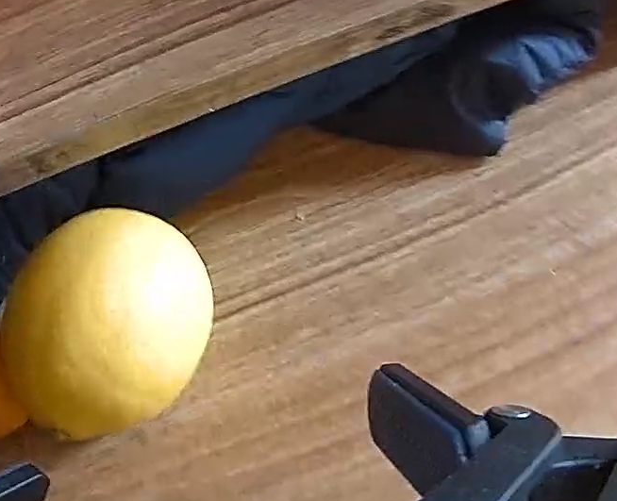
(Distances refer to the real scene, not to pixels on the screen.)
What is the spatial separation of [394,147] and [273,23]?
0.073 metres

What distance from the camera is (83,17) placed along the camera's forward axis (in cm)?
18.7

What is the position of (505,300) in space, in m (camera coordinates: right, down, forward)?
(0.059, 0.015, 0.206)

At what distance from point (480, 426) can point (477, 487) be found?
0.083ft

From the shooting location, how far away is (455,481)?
81 mm

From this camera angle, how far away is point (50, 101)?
17.4cm

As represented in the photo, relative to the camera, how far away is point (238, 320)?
0.211 metres

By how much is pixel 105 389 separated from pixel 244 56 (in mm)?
90

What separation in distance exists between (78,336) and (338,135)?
0.118 m

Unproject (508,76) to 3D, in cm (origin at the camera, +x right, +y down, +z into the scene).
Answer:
(6.5, -5.4, 21.6)

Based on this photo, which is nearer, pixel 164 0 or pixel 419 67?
pixel 164 0

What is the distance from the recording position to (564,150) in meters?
0.229

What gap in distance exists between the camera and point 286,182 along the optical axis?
9.20 inches

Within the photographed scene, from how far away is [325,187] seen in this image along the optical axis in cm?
23.2

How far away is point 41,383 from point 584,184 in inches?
6.94

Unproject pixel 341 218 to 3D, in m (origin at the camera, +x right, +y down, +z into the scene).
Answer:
(0.011, -0.010, 0.225)

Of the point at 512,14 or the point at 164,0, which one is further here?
the point at 512,14

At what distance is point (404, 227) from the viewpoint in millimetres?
221

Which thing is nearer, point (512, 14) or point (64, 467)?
point (64, 467)

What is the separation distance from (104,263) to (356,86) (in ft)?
0.334

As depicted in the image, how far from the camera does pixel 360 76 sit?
0.216 m
